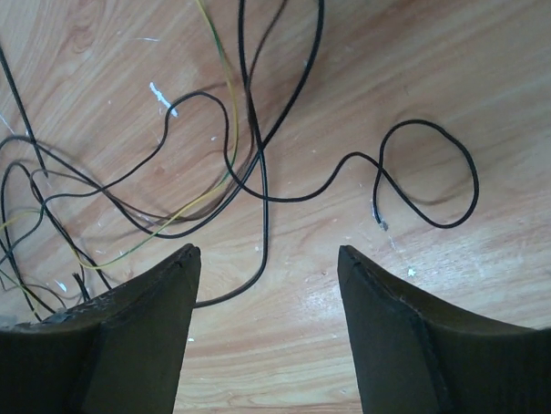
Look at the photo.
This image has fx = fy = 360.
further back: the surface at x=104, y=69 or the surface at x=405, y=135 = surface at x=104, y=69
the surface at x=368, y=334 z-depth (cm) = 10.6
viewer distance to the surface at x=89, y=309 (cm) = 7.9
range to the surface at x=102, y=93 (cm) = 23.4
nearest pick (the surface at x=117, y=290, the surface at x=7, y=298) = surface at x=117, y=290
